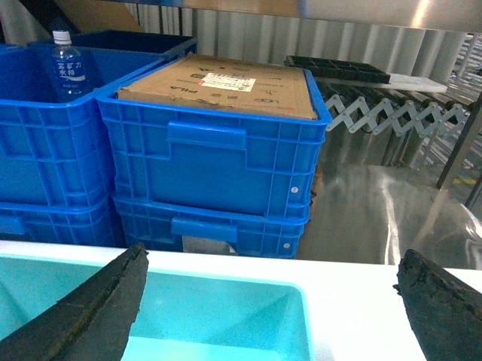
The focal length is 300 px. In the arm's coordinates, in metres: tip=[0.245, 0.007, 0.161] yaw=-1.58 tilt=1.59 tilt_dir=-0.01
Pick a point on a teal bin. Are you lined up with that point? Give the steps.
Teal bin: pixel (302, 300)
Going straight down, the gripper lands at: (258, 352)
Offset right in the picture ≈ 0.050 m
Offset up in the picture ≈ 0.109 m
Picture right, in the arm's axes = (cos(yaw), sin(yaw)) = (cos(-1.58), sin(-1.58)) = (-0.009, -1.000)
Picture up, in the arm's axes = (-sin(yaw), cos(yaw)) = (1.000, -0.009)
Move = offset right × picture right + offset up × picture up = 0.050 × (-0.009, -1.000) + 0.109 × (1.000, -0.009) = (0.109, -0.051) m
New position = tip + move = (0.245, 0.007) + (0.109, -0.051) = (0.354, -0.044) m
Distance to move = √(0.109² + (-0.051)²) = 0.120 m
Lined up (within 0.02 m)? 0.120 ≥ 0.02, so no
